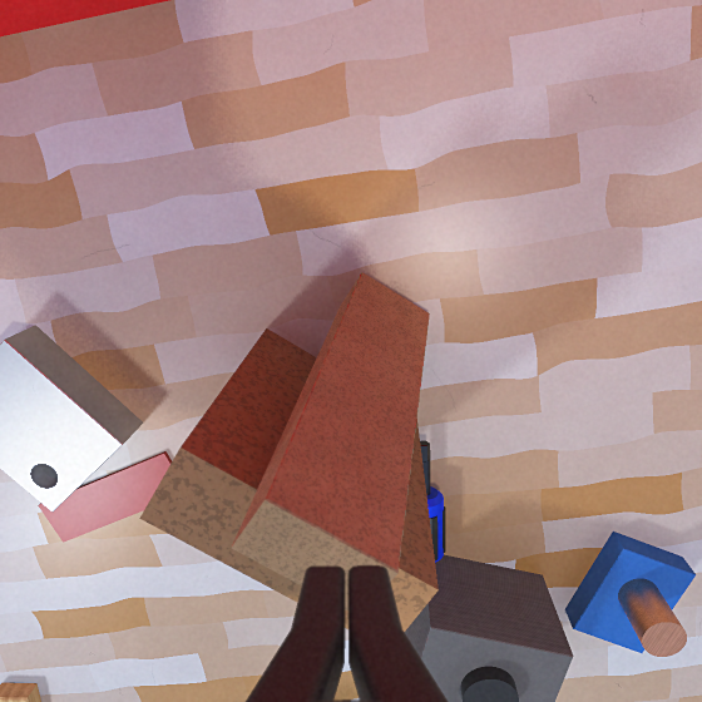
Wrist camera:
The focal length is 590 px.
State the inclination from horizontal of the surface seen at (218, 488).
approx. 0°

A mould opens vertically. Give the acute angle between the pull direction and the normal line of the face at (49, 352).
approx. 90°

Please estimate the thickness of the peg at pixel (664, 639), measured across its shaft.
approx. 1 in

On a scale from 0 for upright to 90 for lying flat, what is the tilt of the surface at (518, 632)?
approx. 0°

